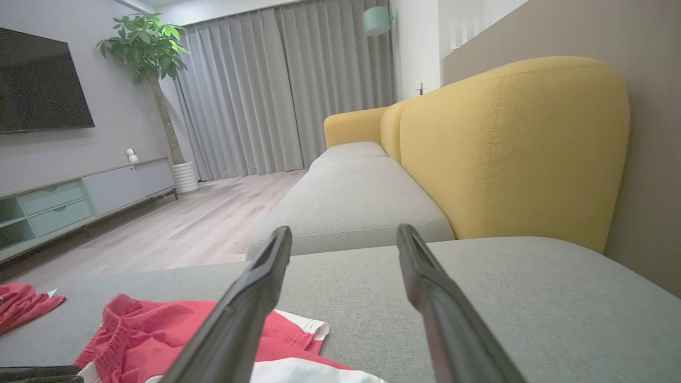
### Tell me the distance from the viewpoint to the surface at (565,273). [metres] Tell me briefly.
Measured from the camera, the surface at (565,273) is 0.343 m away.

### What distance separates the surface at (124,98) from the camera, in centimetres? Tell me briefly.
In this image, the depth of the surface at (124,98) is roughly 277.4 cm.

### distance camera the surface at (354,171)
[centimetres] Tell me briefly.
From where the picture was taken, the surface at (354,171) is about 125.0 cm away.

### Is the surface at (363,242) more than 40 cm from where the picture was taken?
yep

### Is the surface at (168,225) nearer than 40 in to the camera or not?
nope

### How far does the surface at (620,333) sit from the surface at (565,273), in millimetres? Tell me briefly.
The distance from the surface at (565,273) to the surface at (620,333) is 111 mm.

